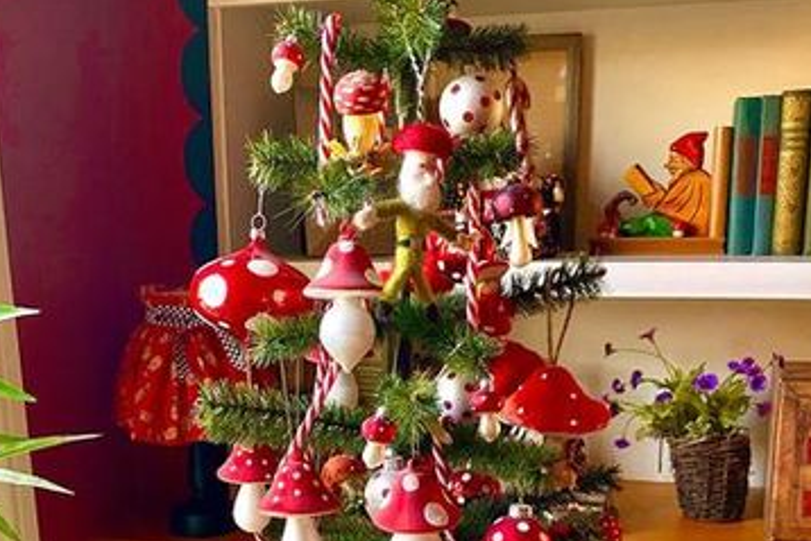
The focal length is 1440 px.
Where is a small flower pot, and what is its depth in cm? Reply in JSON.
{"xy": [712, 476], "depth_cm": 166.5}
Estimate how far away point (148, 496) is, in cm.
180.9
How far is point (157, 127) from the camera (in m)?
1.753
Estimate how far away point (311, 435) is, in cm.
114.9
